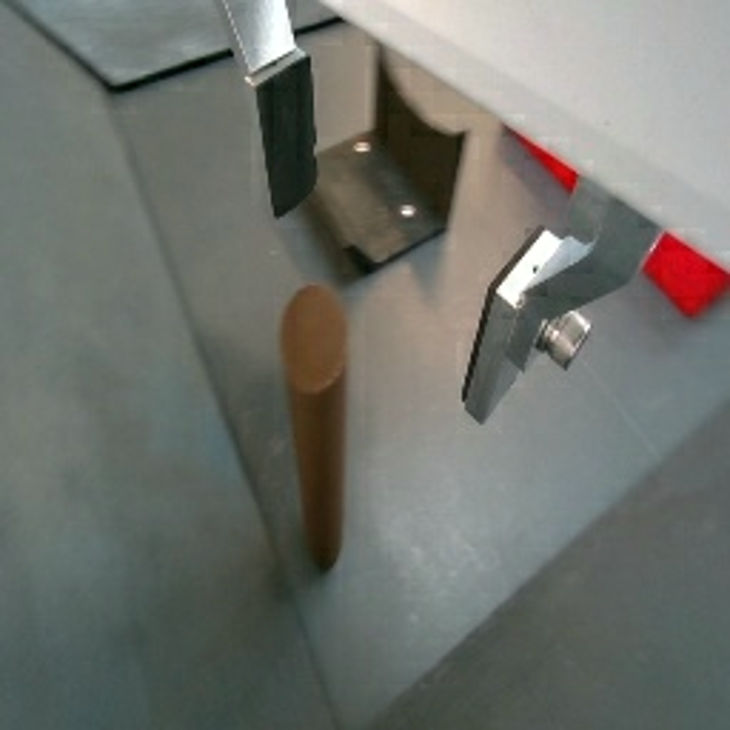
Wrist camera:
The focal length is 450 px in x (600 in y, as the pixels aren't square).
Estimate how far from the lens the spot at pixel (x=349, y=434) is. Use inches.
Roughly 11.9 inches
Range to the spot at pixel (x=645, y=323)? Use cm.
Roughly 35.2 centimeters
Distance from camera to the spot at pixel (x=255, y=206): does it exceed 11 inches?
Yes
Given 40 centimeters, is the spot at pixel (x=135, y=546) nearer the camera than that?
Yes
